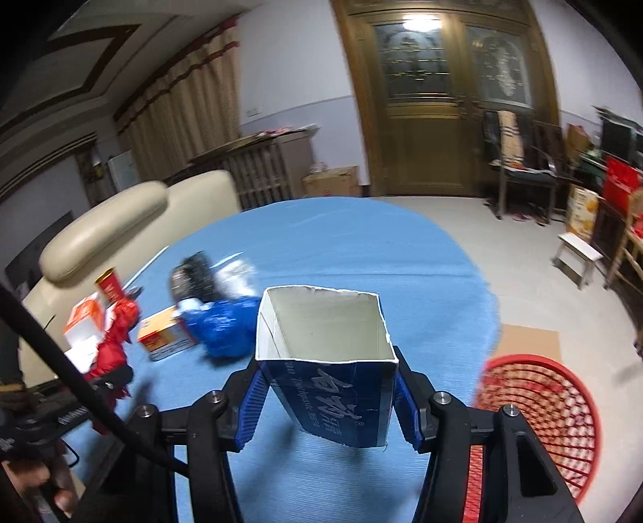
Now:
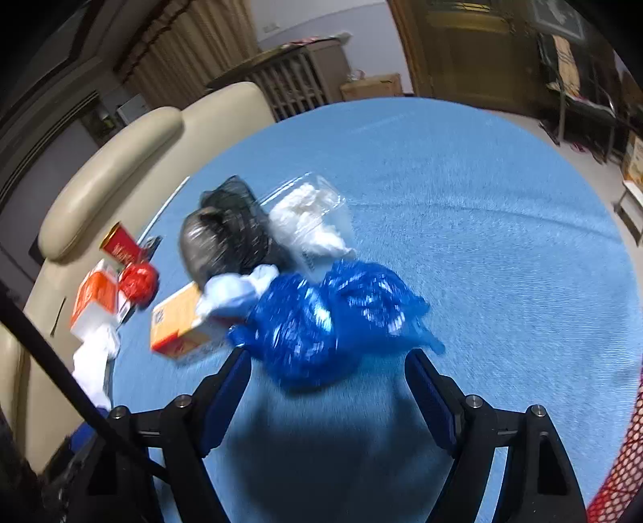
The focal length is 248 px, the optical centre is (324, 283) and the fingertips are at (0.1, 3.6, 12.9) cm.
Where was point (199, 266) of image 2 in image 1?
[177, 293]
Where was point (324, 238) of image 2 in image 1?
[244, 290]
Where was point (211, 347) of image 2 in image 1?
[175, 347]
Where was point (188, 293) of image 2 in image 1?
[168, 311]
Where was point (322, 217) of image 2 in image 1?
[244, 279]
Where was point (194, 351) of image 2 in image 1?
[164, 347]
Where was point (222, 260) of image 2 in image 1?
[189, 293]
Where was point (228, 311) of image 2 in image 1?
[188, 316]
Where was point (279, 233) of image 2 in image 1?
[219, 286]
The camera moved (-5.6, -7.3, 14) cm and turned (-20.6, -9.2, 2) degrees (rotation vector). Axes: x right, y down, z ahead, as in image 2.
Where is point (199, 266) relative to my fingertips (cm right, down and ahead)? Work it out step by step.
Match in image 1: (177, 293)
Lens distortion: too large to triangulate
Estimated depth ≈ 13.9 cm
Right of the camera ≈ -7.8 cm
Down from the camera ≈ -1.0 cm
From the fingertips = (right, down, depth) - fingertips = (-7.8, -1.0, 13.9) - (0.1, 3.6, 12.9) = (-7.9, -4.6, 1.0) cm
Between the fingers? no
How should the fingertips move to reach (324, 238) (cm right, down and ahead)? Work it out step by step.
Match in image 1: (244, 290)
Lens distortion: too large to triangulate
Estimated depth ≈ 17.9 cm
Right of the camera = (x - centre x) × depth / focal length = (324 - 324) × 17.9 / 248 = 0.0 cm
Down from the camera = (y - centre y) × depth / focal length = (238 - 283) × 17.9 / 248 = -3.2 cm
From the fingertips = (right, down, depth) - fingertips = (0.0, -3.2, 17.9) - (0.1, 3.6, 12.9) = (-0.1, -6.8, 5.0) cm
Between the fingers? no
